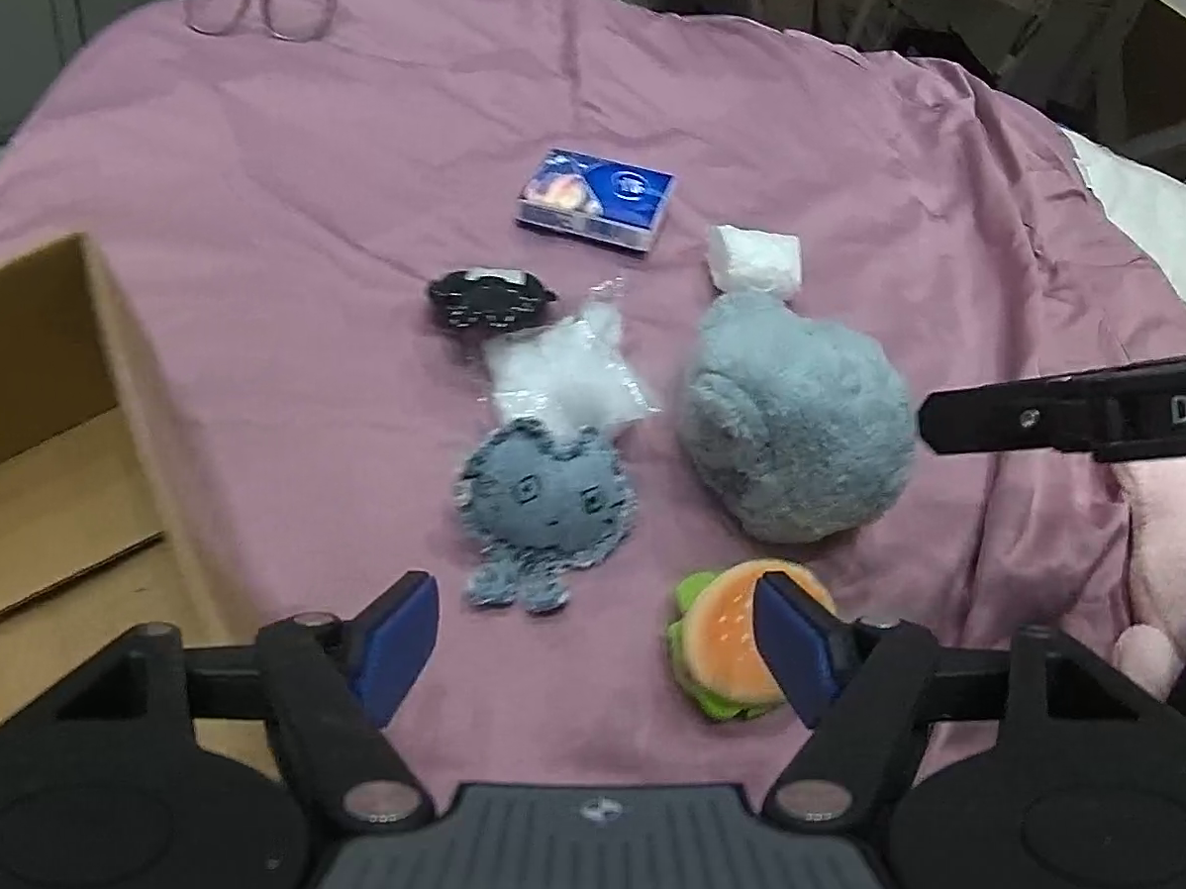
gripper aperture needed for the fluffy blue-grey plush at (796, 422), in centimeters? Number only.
9
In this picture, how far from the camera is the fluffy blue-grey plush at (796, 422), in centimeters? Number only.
24
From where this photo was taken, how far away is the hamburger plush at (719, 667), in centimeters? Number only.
22
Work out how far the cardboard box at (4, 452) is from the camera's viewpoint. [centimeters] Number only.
24
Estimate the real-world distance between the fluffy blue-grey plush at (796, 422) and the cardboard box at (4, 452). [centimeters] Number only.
32
